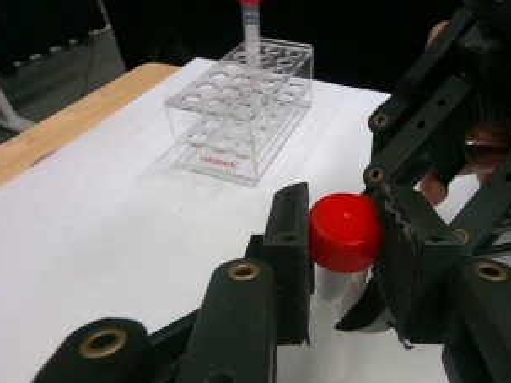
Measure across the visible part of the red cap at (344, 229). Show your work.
True size ≈ 1.8 cm
Opposite edges: (344, 194), (344, 272)
Apparent size = 272 - 194 = 78 px
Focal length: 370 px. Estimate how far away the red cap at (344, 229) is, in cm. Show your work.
Depth = focal length · true size / apparent size = 370 · 1.8 / 78 = 8.5 cm
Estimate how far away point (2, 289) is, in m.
0.26
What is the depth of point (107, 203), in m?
0.32
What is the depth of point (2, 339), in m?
0.23
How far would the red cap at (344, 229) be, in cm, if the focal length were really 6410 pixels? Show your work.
Depth = focal length · true size / apparent size = 6410 · 1.8 / 78 = 147.9 cm
